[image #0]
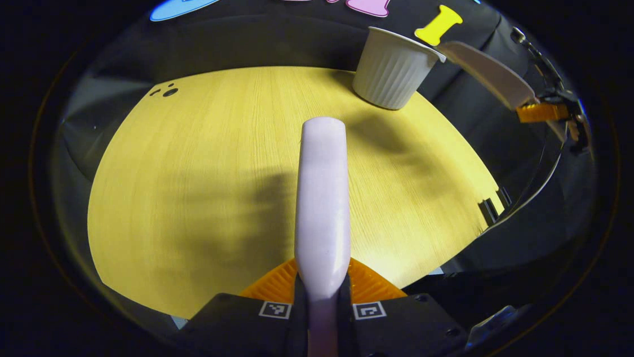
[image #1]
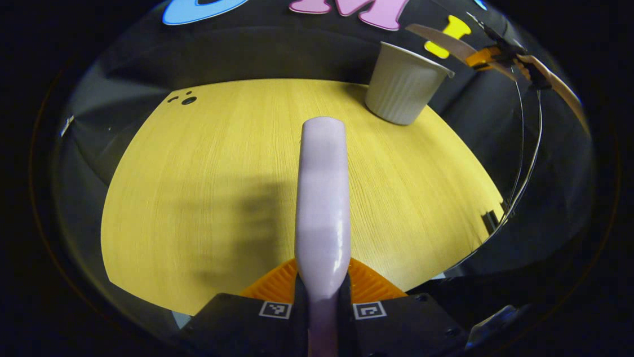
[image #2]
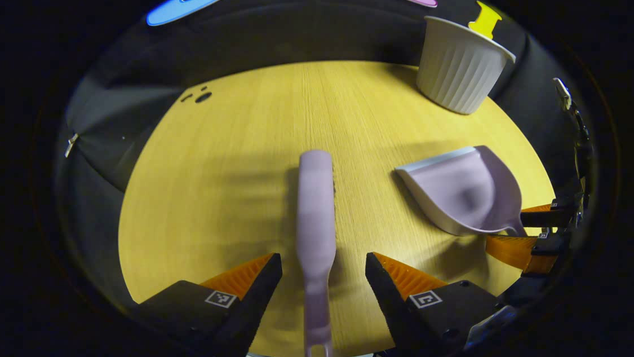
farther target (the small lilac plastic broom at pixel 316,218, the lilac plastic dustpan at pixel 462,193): The lilac plastic dustpan.
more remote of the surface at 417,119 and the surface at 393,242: The surface at 417,119.
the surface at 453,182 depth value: 20.7 centimetres.
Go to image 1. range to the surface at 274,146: 33.5 centimetres.
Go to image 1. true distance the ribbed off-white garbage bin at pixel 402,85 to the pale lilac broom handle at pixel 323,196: 42.4 centimetres.
